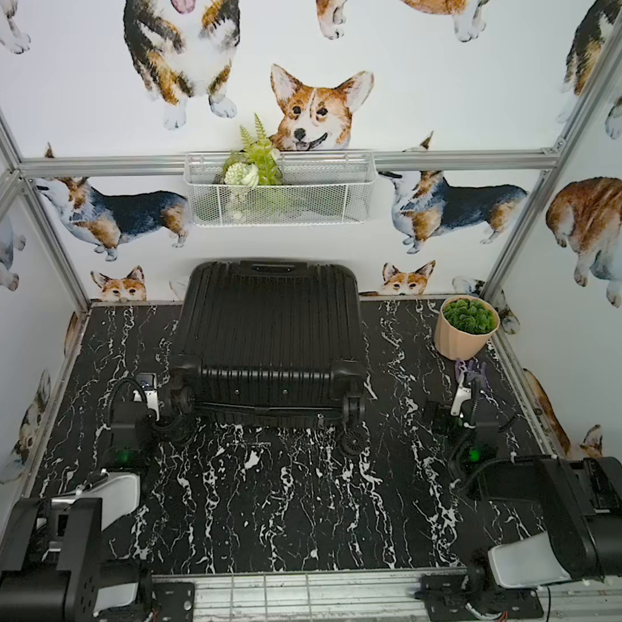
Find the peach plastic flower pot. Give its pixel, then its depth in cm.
(455, 344), 103.9 cm
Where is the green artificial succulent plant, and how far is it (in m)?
(470, 316), 1.047 m
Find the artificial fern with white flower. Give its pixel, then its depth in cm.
(243, 176), 84.4 cm
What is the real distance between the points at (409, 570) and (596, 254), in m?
0.743
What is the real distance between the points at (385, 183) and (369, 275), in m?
0.287
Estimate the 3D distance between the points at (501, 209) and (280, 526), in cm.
92.1
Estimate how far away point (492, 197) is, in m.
1.044
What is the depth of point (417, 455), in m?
0.933
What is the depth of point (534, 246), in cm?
109.6
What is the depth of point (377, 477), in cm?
90.6
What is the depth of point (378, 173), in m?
1.005
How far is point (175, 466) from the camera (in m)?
0.924
